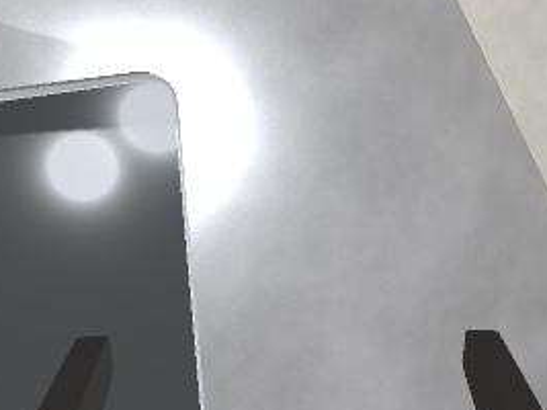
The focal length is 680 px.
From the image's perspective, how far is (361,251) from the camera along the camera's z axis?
26.3cm

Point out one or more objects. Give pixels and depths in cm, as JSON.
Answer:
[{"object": "phone", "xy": [62, 263], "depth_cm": 19.9}]

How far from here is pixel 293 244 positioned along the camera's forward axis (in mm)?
247

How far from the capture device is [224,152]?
8.73 inches

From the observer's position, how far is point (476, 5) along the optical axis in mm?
1240

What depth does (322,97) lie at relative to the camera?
9.19 inches
